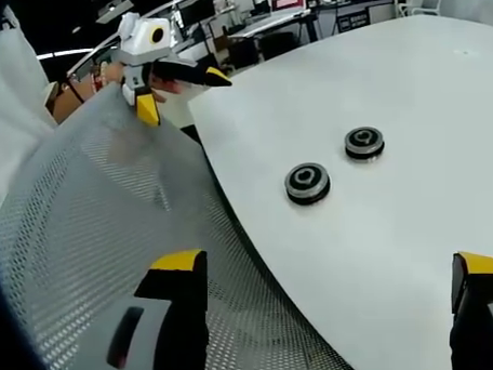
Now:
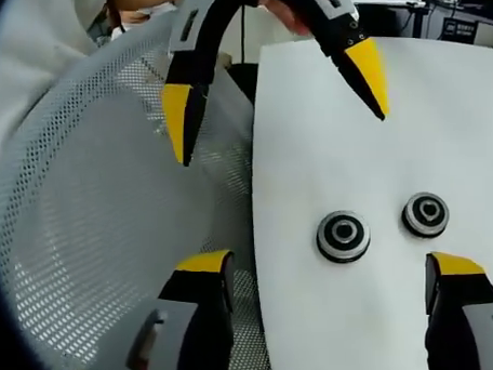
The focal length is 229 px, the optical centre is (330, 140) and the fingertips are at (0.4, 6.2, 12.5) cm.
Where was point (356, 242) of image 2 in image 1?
[317, 179]
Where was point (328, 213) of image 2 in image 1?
[288, 176]
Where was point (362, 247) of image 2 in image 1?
[322, 179]
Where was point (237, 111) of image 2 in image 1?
[189, 151]
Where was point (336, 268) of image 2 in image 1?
[313, 208]
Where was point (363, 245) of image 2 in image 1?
[322, 177]
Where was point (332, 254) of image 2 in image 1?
[303, 196]
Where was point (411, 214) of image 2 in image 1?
[350, 145]
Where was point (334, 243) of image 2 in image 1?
[300, 186]
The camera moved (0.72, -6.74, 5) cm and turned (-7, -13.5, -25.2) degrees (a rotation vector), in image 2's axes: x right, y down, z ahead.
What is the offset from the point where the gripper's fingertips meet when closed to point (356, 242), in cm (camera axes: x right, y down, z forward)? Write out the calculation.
Same point in image 1: (317, 179)
Lens distortion: too large to triangulate
Depth by eye ≈ 16.6 cm
Right of the camera ≈ 2.0 cm
Down from the camera ≈ 8.1 cm
Offset = (right, down, depth) - fingertips = (2.0, 8.1, 16.6) - (0.4, 6.2, 12.5) = (1.6, 1.9, 4.1) cm
Between the fingers? no
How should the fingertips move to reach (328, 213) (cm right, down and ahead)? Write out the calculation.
Same point in image 1: (288, 176)
Lens distortion: small
Without the rotation = (288, 176) rotated by (7, 13.5, 25.2) degrees = (336, 139)
Parallax in y = 139 - 213 = -74 px
Pixels from centre = 139 - 140 = -1 px
Depth = (focal length × move down - pixels from centre × move ahead) / parallax = (229 × (-6.74) - (-1) × 5) / (-74) = (-1543.46 - (-5)) / (-74) = -1538.46 / (-74) = 20.8 cm
Right of the camera ≈ -0.3 cm
Down from the camera ≈ 6.9 cm
Offset = (right, down, depth) - fingertips = (-0.3, 6.9, 20.8) - (0.4, 6.2, 12.5) = (-0.7, 0.7, 8.3) cm
Between the fingers? no
